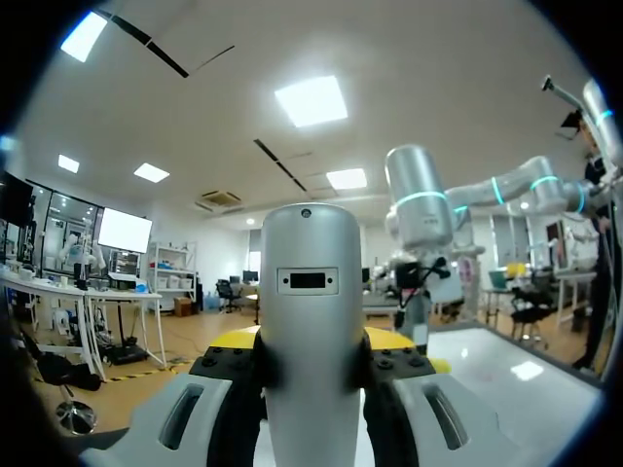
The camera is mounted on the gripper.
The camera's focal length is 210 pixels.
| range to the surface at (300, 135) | 2.32 m |
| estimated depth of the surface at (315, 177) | 3.41 m |
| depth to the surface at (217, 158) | 2.63 m |
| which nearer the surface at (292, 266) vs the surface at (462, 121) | the surface at (292, 266) |
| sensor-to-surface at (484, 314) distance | 1.91 m |
